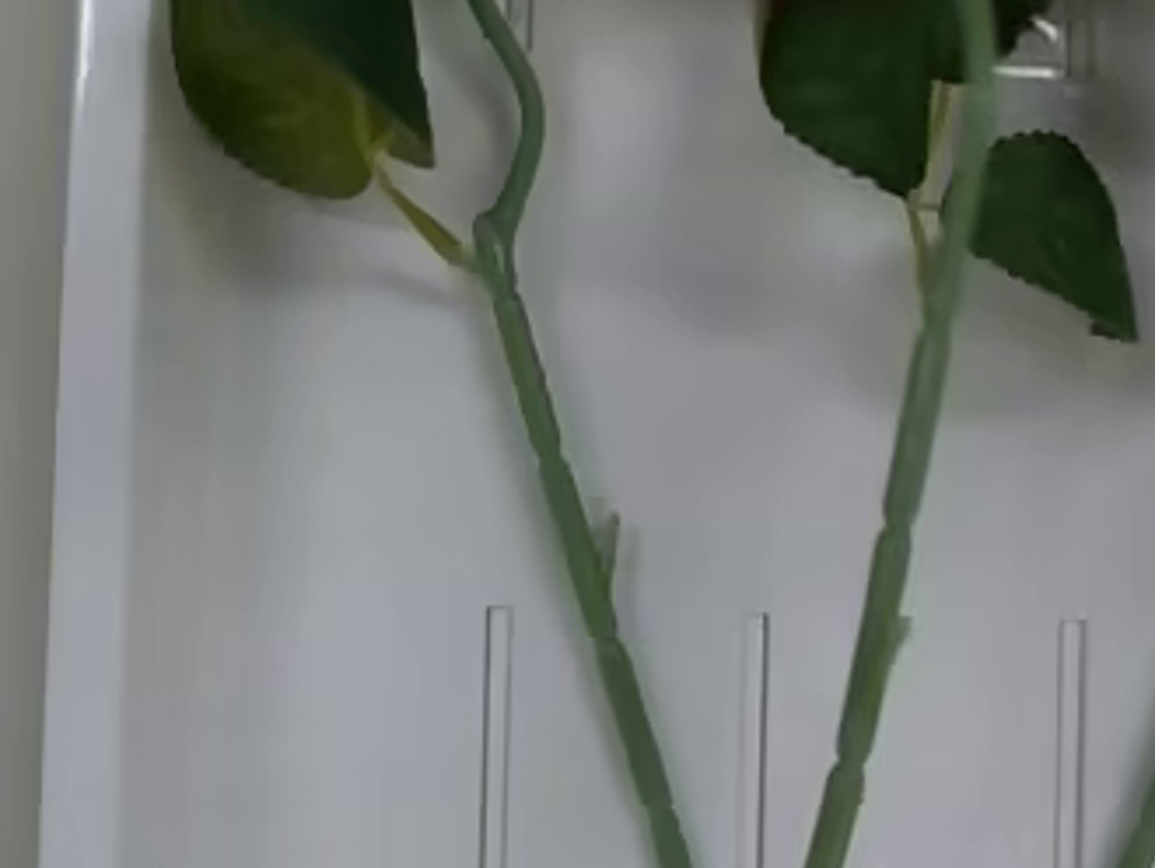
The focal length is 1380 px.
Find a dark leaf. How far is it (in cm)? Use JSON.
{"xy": [1051, 215], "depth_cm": 23.7}
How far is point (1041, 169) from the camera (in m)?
0.237
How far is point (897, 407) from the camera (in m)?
0.258
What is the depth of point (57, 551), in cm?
21.8
